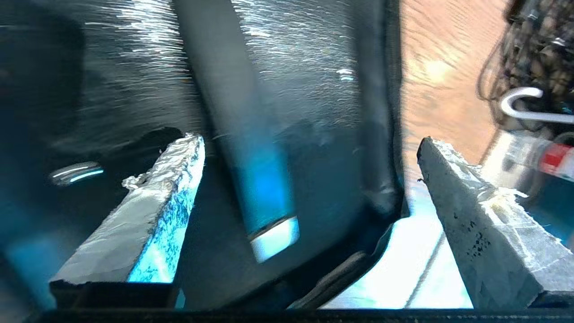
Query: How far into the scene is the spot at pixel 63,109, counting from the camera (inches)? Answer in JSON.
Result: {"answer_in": 8.3}
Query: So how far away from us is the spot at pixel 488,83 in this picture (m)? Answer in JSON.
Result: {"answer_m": 0.514}
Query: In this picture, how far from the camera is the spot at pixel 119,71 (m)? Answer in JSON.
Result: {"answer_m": 0.223}
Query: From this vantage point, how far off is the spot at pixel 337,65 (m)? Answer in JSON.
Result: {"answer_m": 0.319}
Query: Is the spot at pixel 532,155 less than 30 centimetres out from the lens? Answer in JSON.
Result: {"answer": false}
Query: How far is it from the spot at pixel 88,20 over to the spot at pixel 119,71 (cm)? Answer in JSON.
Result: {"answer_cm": 3.8}
